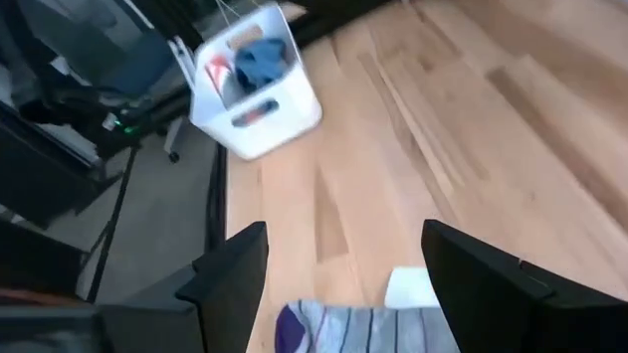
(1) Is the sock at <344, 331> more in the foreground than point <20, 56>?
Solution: yep
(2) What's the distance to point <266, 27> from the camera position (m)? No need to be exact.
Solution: The depth is 0.47 metres.
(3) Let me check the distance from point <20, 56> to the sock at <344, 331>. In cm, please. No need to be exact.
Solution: 56 centimetres
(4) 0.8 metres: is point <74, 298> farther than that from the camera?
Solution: yep
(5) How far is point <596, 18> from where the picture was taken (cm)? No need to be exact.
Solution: Around 30 centimetres.
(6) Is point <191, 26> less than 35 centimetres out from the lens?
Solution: nope
